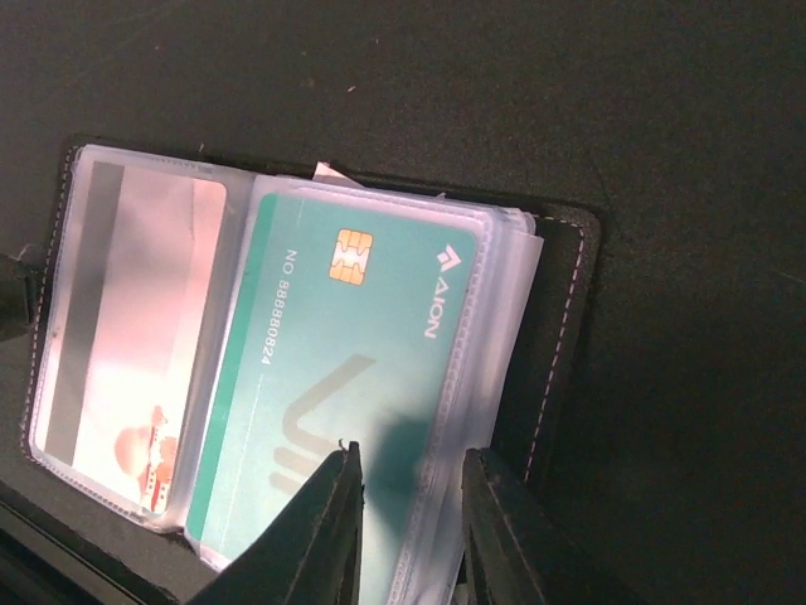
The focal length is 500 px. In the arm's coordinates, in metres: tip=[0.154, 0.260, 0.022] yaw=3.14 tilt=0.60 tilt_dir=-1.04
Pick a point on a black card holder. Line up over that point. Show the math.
Black card holder: pixel (538, 372)
Going straight down, the gripper lands at: (417, 471)
Error right in the picture ≈ 0.022 m
Error up in the picture ≈ 0.019 m
Picture right, in the arm's axes = (cos(yaw), sin(yaw)) = (cos(3.14), sin(3.14)) = (-1.000, 0.002)
Picture up, in the arm's axes = (-sin(yaw), cos(yaw)) = (-0.002, -1.000)
Move = error right × picture right + error up × picture up = 0.022 × (-1.000, 0.002) + 0.019 × (-0.002, -1.000) = (-0.022, -0.019) m
Target = tip + move = (0.154, 0.260) + (-0.022, -0.019) = (0.132, 0.241) m
Distance to move = √((-0.022)² + (-0.019)²) = 0.029 m
Lined up to begin with (within 0.02 m)? 0.029 ≥ 0.02, so no
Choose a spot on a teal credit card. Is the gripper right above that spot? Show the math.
Teal credit card: pixel (350, 295)
Going straight down, the gripper lands at: (417, 471)
Error right in the picture ≈ -0.015 m
Error up in the picture ≈ 0.035 m
Picture right, in the arm's axes = (cos(yaw), sin(yaw)) = (cos(3.14), sin(3.14)) = (-1.000, 0.002)
Picture up, in the arm's axes = (-sin(yaw), cos(yaw)) = (-0.002, -1.000)
Move = error right × picture right + error up × picture up = -0.015 × (-1.000, 0.002) + 0.035 × (-0.002, -1.000) = (0.015, -0.035) m
Target = tip + move = (0.154, 0.260) + (0.015, -0.035) = (0.169, 0.225) m
Distance to move = √(0.015² + (-0.035)²) = 0.038 m
Lined up (within 0.02 m)? 0.038 ≥ 0.02, so no
